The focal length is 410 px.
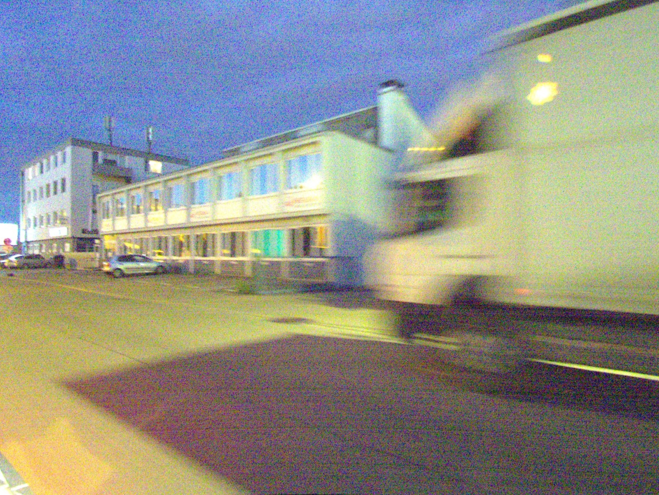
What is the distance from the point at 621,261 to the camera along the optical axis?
3776 millimetres

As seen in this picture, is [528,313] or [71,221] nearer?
[528,313]

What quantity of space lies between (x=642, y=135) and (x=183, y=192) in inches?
1067

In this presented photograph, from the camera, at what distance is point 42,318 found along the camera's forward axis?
1103cm

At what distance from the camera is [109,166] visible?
157ft

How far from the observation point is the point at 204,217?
25390 millimetres

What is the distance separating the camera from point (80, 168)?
42.2 metres

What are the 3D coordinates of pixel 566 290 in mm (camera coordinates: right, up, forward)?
(2248, -395, 4021)

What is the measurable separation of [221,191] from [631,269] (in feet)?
77.3

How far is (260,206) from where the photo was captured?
21.9 metres

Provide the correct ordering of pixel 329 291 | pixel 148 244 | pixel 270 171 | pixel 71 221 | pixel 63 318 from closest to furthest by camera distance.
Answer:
pixel 63 318
pixel 329 291
pixel 270 171
pixel 148 244
pixel 71 221

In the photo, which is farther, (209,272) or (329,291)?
(209,272)

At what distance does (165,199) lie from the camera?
28.6 metres

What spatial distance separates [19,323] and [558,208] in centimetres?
1201

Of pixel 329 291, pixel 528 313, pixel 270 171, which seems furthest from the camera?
pixel 270 171

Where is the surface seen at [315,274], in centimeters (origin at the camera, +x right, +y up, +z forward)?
(-73, -128, 1972)

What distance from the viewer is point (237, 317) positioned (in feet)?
38.4

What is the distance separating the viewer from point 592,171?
3.93 meters

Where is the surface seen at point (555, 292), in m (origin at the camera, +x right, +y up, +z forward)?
(2.16, -0.42, 4.06)

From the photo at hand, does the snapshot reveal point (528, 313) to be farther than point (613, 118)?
Yes

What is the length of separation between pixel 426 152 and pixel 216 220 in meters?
20.7

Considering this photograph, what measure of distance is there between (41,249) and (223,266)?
38.1m

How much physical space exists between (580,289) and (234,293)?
1514 cm
